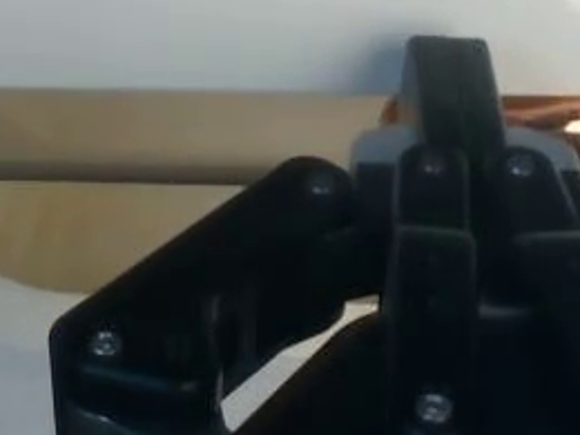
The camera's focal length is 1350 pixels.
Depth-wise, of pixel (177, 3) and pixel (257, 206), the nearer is pixel (257, 206).
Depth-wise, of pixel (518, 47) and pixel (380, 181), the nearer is pixel (380, 181).
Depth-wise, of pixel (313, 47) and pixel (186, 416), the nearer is pixel (186, 416).
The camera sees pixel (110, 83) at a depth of 0.267m.
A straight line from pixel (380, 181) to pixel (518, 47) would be 0.095m long.
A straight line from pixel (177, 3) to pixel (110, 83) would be 0.020m long.
